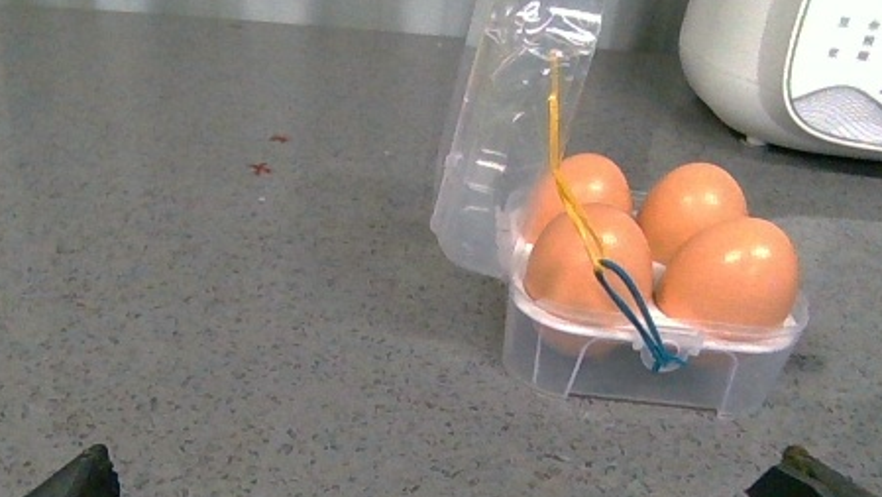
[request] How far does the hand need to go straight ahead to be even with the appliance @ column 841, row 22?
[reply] 36cm
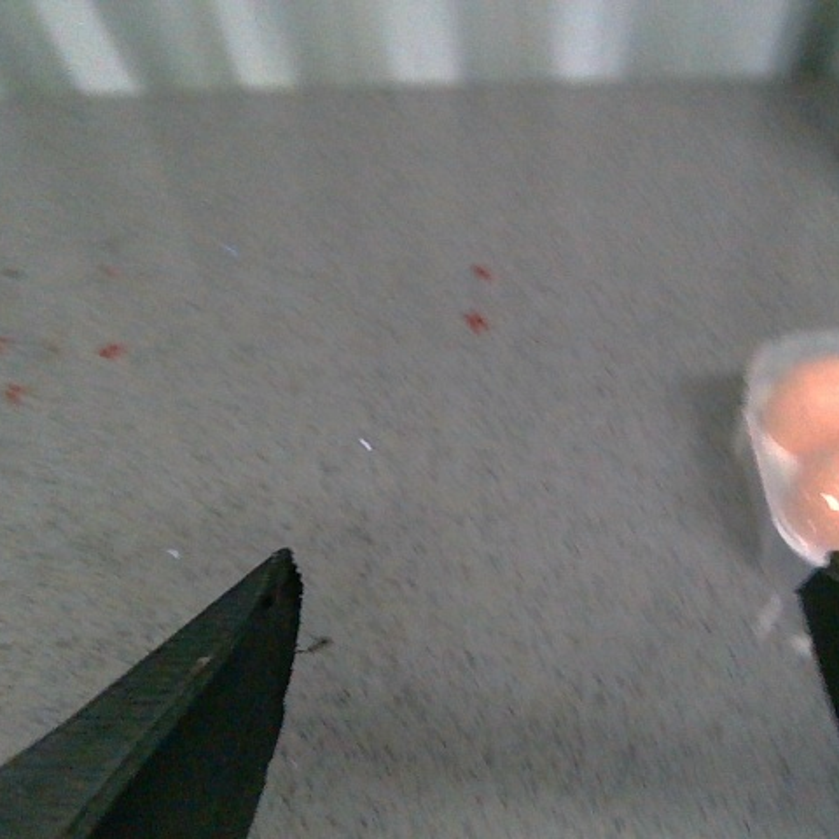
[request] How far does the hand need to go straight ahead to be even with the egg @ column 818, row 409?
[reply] 16cm
